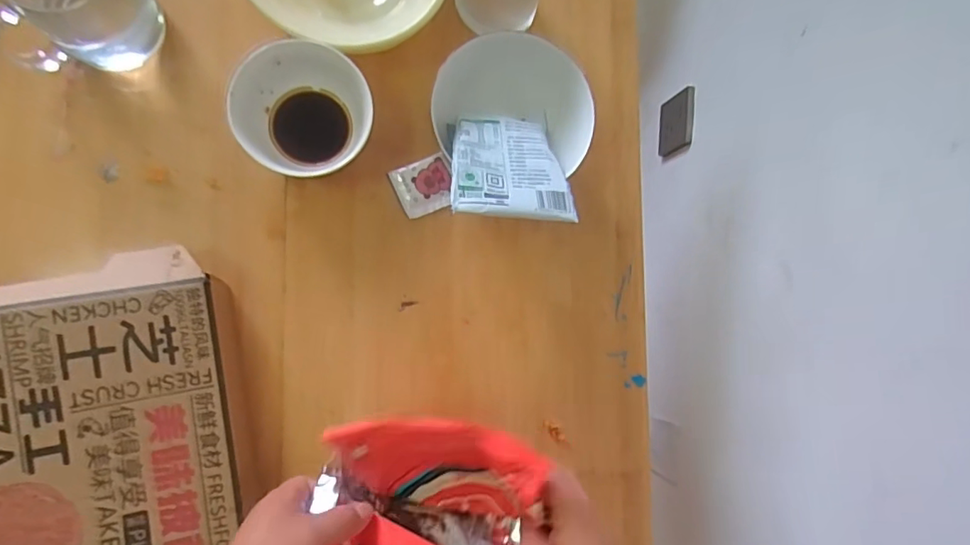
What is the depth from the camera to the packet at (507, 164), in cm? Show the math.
Edges: (450, 197), (573, 197)
True span across the view ≈ 10.0 cm
Span in pixels = 573 − 450 = 123 px
Focal length ≈ 550 px
Distance from the camera = focal length × true span / span in pixels = 550 × 10.0 / 123 = 44.7 cm
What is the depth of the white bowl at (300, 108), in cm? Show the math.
Edges: (226, 109), (374, 109)
True span across the view ≈ 12.8 cm
Span in pixels = 374 − 226 = 148 px
Distance from the camera = focal length × true span / span in pixels = 550 × 12.8 / 148 = 47.6 cm
